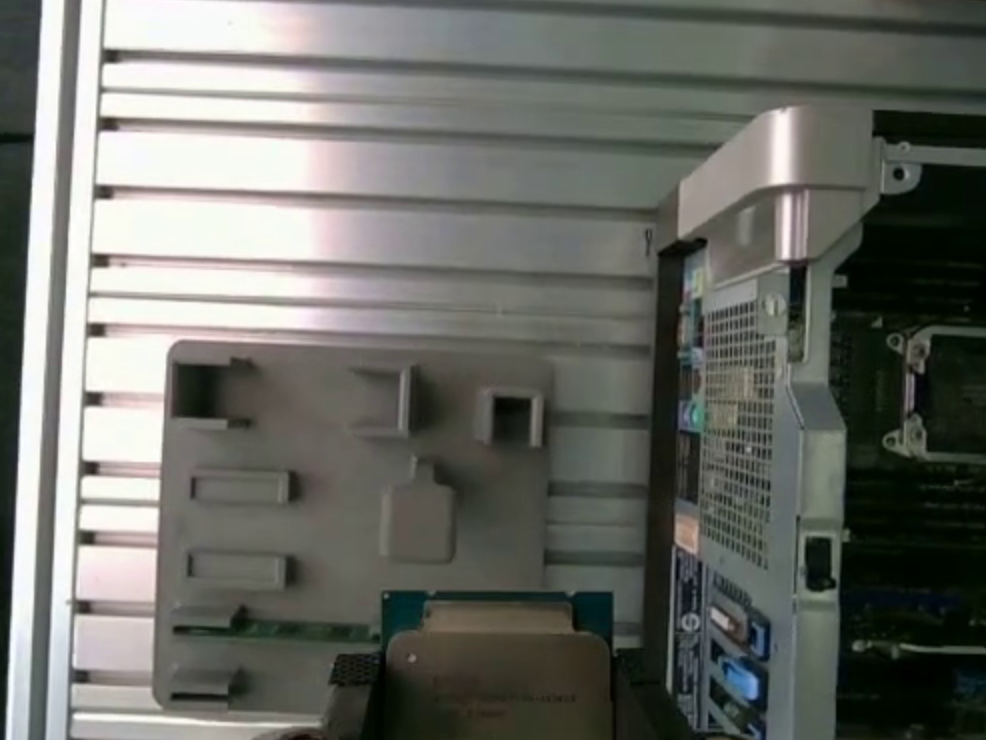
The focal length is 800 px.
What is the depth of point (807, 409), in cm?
29.4
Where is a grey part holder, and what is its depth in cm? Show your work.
Pixel: (339, 475)
Endpoints: (161, 523), (545, 539)
Apparent size = sqrt((545 - 161)^2 + (539 - 523)^2) = 384 px
True size ≈ 21.7 cm
Distance from the camera = focal length * true size / apparent size = 800 * 21.7 / 384 = 45.2 cm
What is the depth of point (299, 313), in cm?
45.8
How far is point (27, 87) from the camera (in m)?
1.315
